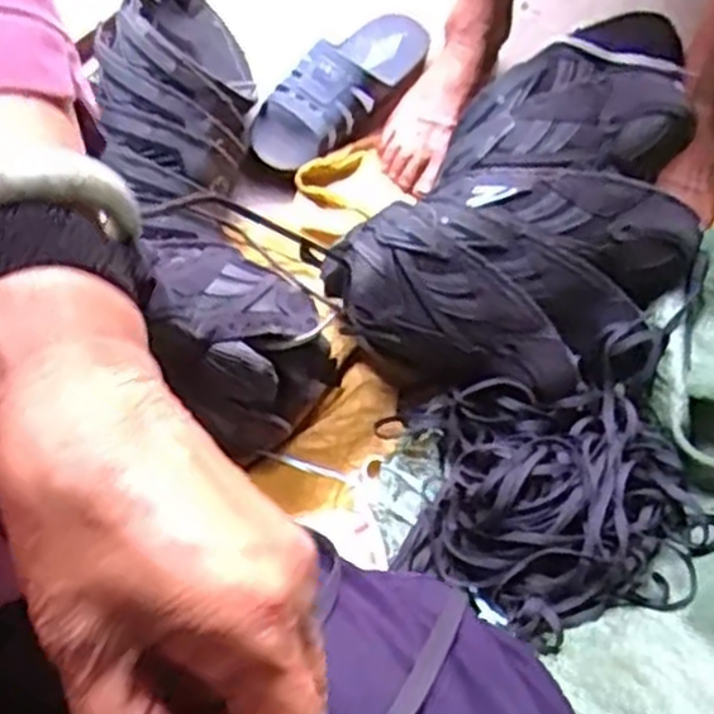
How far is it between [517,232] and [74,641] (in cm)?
60.6

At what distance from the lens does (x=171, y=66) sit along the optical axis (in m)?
0.83

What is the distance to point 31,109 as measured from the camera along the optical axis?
0.27m

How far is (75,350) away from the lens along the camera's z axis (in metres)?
0.24

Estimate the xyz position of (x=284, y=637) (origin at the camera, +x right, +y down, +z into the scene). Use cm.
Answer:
(-1.9, 7.2, 22.3)

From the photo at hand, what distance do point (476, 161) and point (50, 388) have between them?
655 millimetres

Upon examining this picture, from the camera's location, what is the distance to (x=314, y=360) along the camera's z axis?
77.2 centimetres

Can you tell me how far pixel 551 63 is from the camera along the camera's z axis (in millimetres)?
865

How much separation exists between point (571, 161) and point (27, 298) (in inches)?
25.01

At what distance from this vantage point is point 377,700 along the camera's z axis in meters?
0.29

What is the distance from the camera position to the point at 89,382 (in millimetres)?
235

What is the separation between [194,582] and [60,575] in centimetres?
3.6

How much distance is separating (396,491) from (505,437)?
0.10 meters

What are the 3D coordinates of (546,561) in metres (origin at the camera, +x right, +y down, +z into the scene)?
(0.145, 0.160, 0.702)

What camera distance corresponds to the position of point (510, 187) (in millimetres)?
777

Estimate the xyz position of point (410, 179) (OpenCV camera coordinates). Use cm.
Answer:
(5.0, -17.5, 95.1)

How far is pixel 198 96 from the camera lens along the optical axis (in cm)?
85.0

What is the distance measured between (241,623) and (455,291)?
1.850 feet
